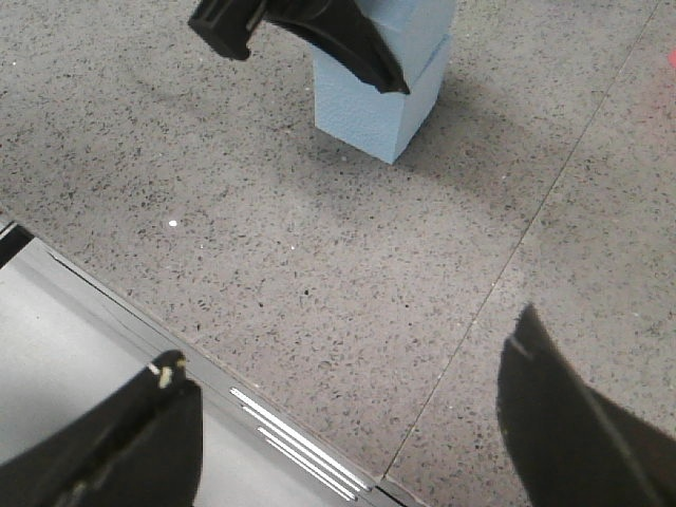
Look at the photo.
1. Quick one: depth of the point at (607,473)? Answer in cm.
approximately 7.2 centimeters
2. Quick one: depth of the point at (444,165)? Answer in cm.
approximately 33.6 centimeters
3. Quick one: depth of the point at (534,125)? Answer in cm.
approximately 35.3 centimeters
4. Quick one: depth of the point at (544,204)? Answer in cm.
approximately 32.3 centimeters
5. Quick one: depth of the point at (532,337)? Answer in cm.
approximately 27.8 centimeters
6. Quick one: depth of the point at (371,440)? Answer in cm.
approximately 25.6 centimeters
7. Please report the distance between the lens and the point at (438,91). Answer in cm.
approximately 36.7 centimeters
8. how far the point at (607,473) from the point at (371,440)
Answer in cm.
approximately 19.6 centimeters
